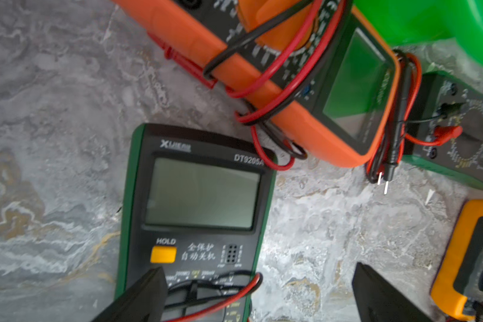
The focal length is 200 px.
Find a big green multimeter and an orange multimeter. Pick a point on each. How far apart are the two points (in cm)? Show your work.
Big green multimeter: pixel (199, 180), depth ≈ 11.7 cm
Orange multimeter: pixel (197, 12), depth ≈ 8.2 cm
Gap in the image plane ≈ 6.9 cm
Depth gap = 11.7 - 8.2 = 3.5 cm
Total distance = sqrt(gap in the image plane^2 + depth gap^2) = sqrt(6.9^2 + 3.5^2) = 7.7 cm
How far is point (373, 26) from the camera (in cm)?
12.3
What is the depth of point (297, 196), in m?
0.170
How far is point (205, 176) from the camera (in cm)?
11.8
